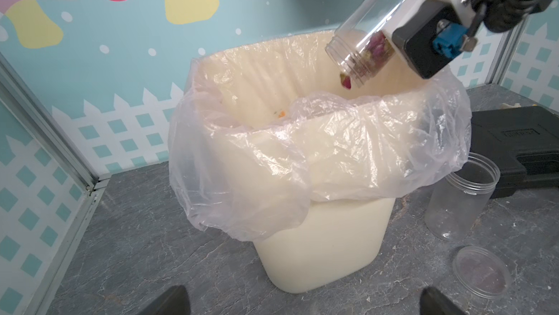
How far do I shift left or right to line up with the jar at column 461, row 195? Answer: right 8.4 inches
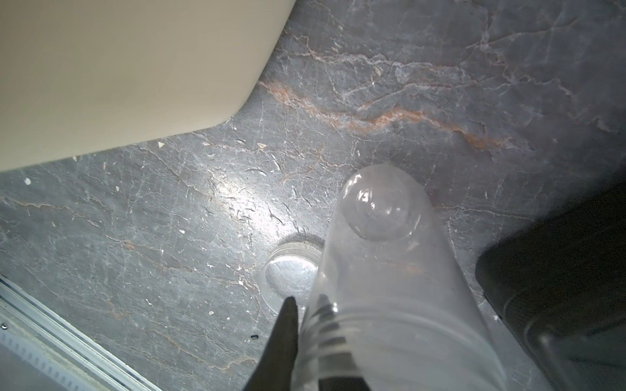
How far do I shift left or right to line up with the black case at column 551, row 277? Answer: right 5.1 inches
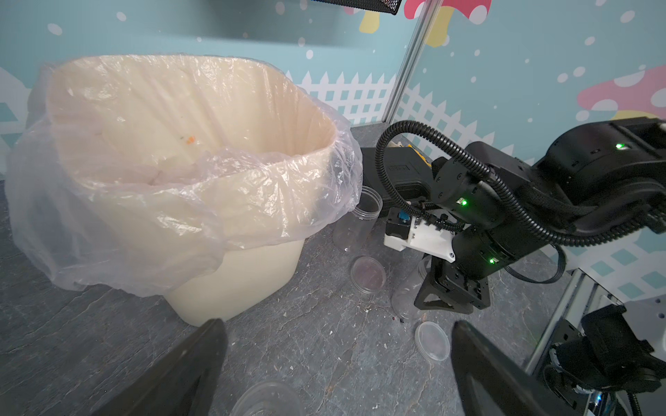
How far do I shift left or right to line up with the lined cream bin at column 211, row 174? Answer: left 3.2 inches
